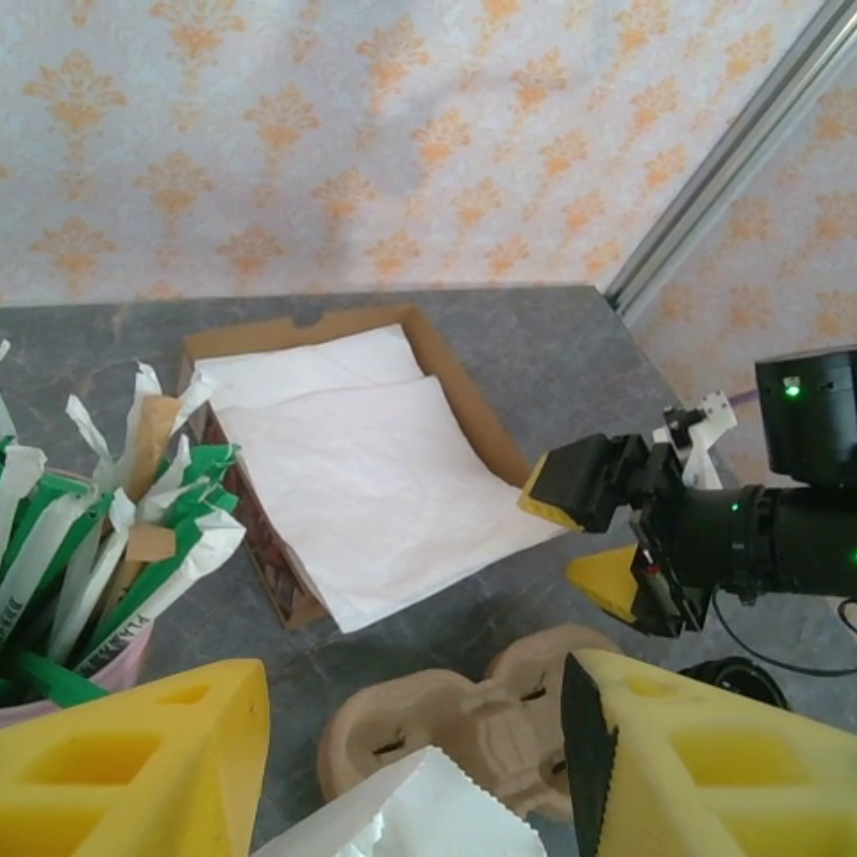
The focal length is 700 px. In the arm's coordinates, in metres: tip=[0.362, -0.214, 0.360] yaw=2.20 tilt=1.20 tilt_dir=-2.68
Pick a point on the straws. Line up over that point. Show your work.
Straws: at (2, 536)
Going straight down, the gripper lands: below the image
Offset right in the image ≈ -0.086 m
Offset up in the image ≈ 0.092 m
Image right, in the arm's axes = (cos(yaw), sin(yaw)) = (cos(2.20), sin(2.20)) = (-0.589, 0.808)
Image up, in the arm's axes = (-sin(yaw), cos(yaw)) = (-0.808, -0.589)
Move = offset right * image right + offset up * image up = -0.086 * (-0.589, 0.808) + 0.092 * (-0.808, -0.589) = (-0.024, -0.124) m
Goal = tip + move = (0.362, -0.214) + (-0.024, -0.124) = (0.338, -0.338) m
Distance to move = sqrt((-0.024)^2 + (-0.124)^2) = 0.126 m
Lined up before moving (within 0.02 m)? 0.126 >= 0.02, so no
